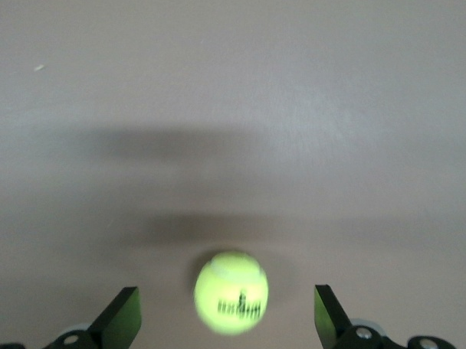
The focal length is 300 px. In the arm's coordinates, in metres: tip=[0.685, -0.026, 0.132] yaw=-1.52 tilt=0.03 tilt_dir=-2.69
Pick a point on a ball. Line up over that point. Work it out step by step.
Ball: pixel (231, 293)
Where the gripper would land: (233, 222)
Error right in the image ≈ -0.001 m
Error up in the image ≈ -0.046 m
Image right, in the arm's axes = (cos(yaw), sin(yaw)) = (cos(-1.52), sin(-1.52)) = (0.051, -0.999)
Image up, in the arm's axes = (-sin(yaw), cos(yaw)) = (0.999, 0.051)
Move = error right × image right + error up × image up = -0.001 × (0.051, -0.999) + (-0.046) × (0.999, 0.051) = (-0.046, -0.001) m
Target = tip + move = (0.685, -0.026) + (-0.046, -0.001) = (0.639, -0.027) m
Length of the move = √((-0.046)² + (-0.001)²) = 0.046 m
Lined up already (within 0.02 m)? 0.046 ≥ 0.02, so no
